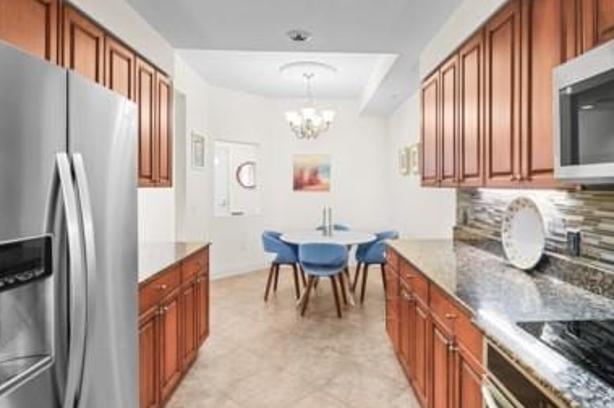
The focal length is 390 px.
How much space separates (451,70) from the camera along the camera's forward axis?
8.68 feet

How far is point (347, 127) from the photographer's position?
656 cm

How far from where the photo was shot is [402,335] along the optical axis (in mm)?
2773

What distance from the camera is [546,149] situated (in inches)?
60.9

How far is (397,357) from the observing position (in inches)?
119

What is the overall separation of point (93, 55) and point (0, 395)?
69.0 inches

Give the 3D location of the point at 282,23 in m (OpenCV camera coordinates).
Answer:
(-0.16, -1.30, 2.79)

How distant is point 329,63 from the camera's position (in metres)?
4.54

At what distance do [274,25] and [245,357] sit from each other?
100 inches

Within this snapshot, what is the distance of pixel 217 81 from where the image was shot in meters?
5.44

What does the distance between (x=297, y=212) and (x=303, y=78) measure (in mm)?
2270

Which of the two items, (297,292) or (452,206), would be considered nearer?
(452,206)

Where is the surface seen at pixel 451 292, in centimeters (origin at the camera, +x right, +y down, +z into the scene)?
(62, 37, 166)

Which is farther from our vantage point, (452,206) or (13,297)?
(452,206)

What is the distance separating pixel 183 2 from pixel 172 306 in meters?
1.91

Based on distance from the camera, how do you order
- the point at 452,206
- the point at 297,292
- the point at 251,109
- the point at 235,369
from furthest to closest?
the point at 251,109
the point at 297,292
the point at 452,206
the point at 235,369

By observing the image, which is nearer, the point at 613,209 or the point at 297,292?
the point at 613,209

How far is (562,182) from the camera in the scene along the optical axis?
1417 millimetres

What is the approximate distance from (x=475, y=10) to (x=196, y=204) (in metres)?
4.01

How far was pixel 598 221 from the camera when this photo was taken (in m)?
1.63

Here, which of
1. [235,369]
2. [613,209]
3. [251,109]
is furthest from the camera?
[251,109]

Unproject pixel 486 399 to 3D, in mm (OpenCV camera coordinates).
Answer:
(597, 639, 1295)

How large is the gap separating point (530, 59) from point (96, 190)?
6.02 feet
